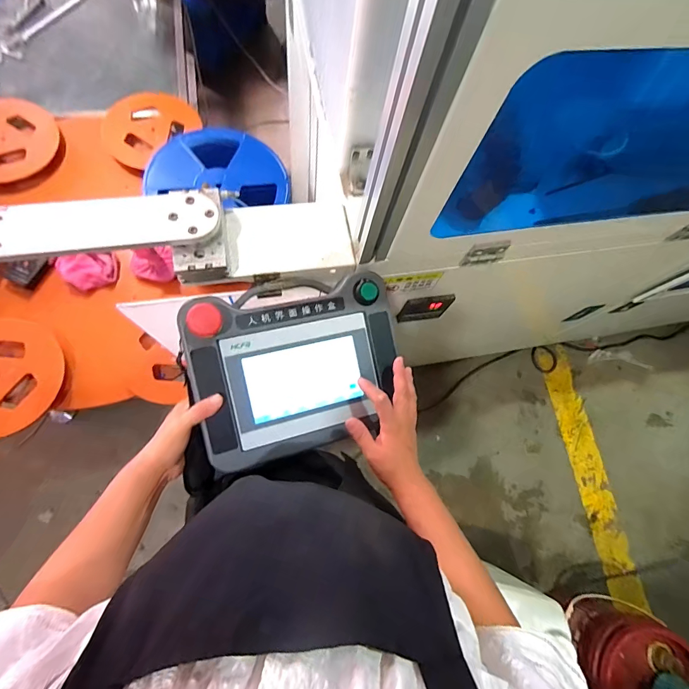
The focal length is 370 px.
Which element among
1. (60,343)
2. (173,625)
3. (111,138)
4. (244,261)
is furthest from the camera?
(111,138)

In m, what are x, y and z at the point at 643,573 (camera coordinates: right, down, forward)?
(1.077, 0.824, 1.331)

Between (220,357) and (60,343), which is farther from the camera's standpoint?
(60,343)

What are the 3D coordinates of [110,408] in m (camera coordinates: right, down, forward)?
(-0.852, 0.233, 1.344)

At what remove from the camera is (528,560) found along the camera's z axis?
1286 millimetres

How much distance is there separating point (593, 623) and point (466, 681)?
118.1 centimetres

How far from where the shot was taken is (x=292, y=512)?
30.8 cm

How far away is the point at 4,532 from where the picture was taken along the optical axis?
1.20m

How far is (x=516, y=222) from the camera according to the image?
0.59m

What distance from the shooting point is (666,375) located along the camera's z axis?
4.821 feet

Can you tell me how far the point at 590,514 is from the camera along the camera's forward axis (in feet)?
4.40

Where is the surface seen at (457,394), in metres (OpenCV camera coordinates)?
(0.433, 0.192, 1.409)

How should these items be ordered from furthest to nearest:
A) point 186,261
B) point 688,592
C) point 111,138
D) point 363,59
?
1. point 688,592
2. point 111,138
3. point 186,261
4. point 363,59

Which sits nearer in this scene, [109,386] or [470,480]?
[109,386]

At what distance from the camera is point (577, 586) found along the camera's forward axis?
128.4 cm

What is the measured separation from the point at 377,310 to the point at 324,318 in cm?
7.8

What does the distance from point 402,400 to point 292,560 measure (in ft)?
0.89

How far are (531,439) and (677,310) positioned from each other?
30.12 inches

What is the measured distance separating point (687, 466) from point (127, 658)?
1857 millimetres

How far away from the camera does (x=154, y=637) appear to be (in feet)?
0.72

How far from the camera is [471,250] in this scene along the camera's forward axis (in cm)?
55.6

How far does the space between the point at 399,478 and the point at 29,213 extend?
0.54m

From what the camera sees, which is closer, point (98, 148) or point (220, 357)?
point (220, 357)
